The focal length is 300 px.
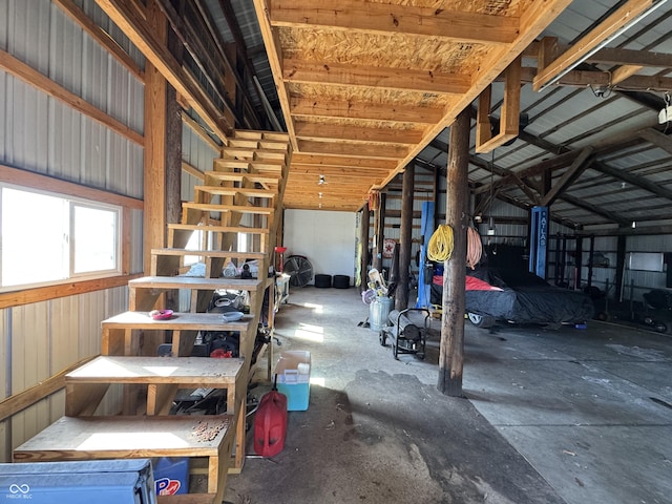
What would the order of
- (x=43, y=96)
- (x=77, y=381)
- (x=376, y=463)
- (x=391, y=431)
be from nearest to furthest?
(x=77, y=381) → (x=43, y=96) → (x=376, y=463) → (x=391, y=431)

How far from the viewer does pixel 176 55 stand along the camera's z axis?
2.62 metres

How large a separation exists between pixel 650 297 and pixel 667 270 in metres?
1.32

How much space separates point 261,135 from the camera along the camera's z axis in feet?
14.2

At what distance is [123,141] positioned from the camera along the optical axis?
2.40 m

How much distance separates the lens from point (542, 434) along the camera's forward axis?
8.65 feet

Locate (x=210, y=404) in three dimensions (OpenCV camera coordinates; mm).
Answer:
(-1112, 1354, 2637)

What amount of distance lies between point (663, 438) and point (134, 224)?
503 centimetres

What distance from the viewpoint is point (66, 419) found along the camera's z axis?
1.41 m

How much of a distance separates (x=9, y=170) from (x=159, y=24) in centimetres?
167

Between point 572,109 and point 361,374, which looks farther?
point 572,109

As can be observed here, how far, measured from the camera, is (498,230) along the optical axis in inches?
468

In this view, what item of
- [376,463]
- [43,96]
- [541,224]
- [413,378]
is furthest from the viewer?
[541,224]

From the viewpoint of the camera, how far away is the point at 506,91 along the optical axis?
2521mm

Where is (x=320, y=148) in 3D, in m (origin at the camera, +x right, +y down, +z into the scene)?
(-0.20, -1.39, 4.00)

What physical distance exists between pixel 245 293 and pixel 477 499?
3082 millimetres

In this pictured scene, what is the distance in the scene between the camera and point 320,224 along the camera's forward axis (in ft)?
40.3

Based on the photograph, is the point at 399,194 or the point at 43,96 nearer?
the point at 43,96

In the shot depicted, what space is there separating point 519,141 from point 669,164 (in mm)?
2752

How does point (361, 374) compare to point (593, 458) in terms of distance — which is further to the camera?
point (361, 374)

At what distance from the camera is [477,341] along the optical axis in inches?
211

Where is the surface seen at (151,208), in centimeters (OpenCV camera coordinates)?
(-166, -39, 268)

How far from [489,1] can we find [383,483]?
10.1 ft
